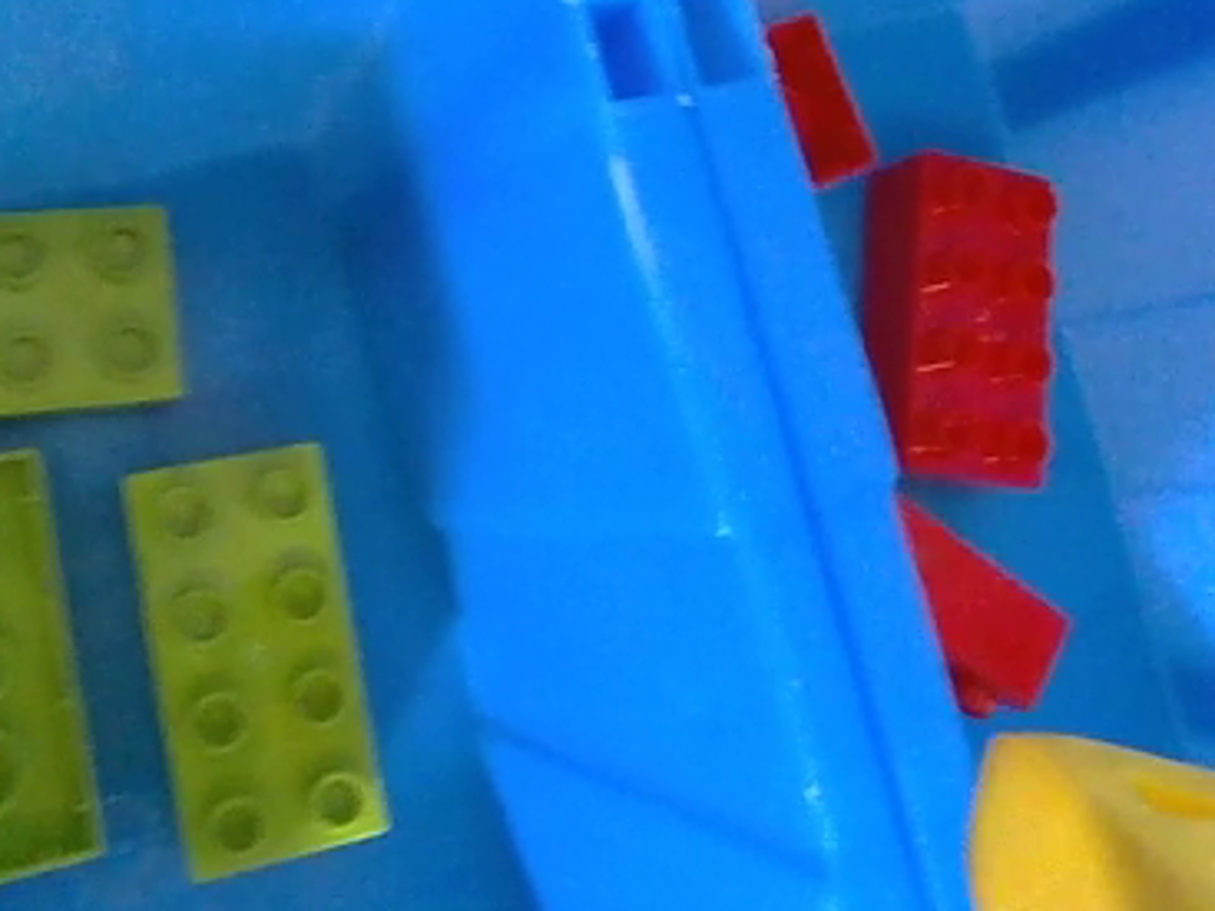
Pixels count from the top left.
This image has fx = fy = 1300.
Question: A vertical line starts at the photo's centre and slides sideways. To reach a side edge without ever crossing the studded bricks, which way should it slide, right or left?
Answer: Right.

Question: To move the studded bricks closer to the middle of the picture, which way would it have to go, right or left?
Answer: Right.

